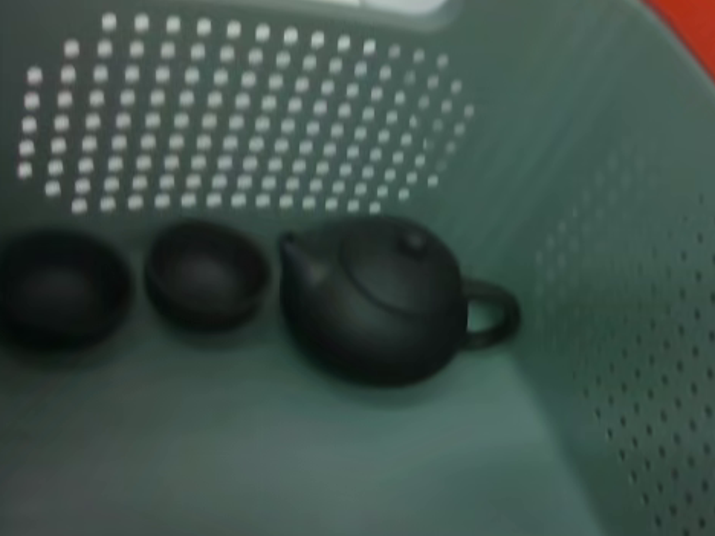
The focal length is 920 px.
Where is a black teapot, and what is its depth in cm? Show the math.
Position in the image: (378, 297)
Edge pixels: (398, 219), (403, 384)
Apparent size = √((403 − 398)² + (384 − 219)²) = 165 px
Real size ≈ 7.0 cm
Distance = focal length × real size ÷ apparent size = 920 × 7.0 ÷ 165 = 39.0 cm
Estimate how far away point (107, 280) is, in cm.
34.7
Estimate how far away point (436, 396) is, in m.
0.395
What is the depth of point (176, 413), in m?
0.338
